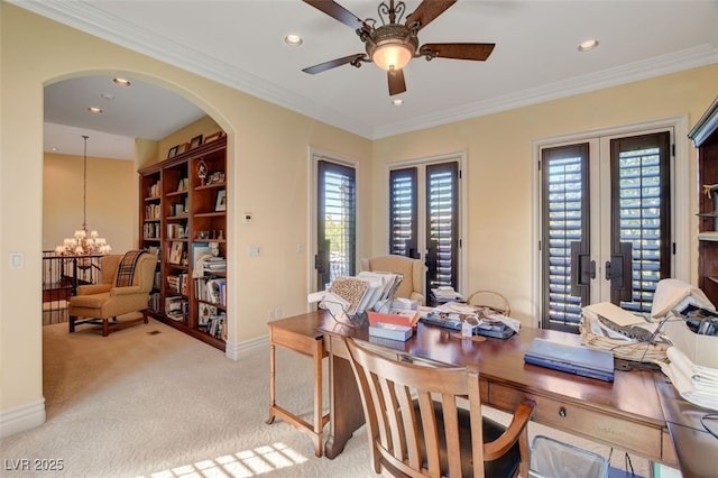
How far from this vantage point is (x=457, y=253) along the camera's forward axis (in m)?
4.23

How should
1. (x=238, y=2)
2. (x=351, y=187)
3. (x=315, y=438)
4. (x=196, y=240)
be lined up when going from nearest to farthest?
(x=315, y=438)
(x=238, y=2)
(x=196, y=240)
(x=351, y=187)

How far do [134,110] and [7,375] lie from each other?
3400 millimetres

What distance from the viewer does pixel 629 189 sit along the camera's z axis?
317 cm

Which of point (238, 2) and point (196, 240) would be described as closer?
point (238, 2)

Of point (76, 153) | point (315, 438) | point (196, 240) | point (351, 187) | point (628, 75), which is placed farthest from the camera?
point (76, 153)

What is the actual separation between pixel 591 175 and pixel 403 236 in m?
2.34

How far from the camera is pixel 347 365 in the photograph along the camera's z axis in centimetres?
190

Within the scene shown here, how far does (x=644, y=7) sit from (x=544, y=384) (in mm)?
2850

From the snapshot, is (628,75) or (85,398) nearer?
(85,398)

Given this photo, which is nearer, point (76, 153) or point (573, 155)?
point (573, 155)

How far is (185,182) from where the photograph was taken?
4441 mm

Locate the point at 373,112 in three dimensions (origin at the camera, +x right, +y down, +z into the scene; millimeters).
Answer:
(190, -1711, 4367)

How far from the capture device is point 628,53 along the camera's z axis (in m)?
2.89

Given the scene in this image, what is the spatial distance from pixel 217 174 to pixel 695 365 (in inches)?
165

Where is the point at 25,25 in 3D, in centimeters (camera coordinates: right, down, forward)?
(-222, -142, 214)

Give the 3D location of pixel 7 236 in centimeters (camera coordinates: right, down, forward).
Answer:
(-226, -2, 207)

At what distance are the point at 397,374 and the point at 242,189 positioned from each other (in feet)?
9.46

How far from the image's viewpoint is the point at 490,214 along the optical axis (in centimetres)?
397

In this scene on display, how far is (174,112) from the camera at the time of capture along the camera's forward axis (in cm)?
430

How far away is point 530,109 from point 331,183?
8.42 ft

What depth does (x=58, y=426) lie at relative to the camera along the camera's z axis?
216 centimetres

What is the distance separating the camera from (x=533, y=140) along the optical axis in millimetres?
3682
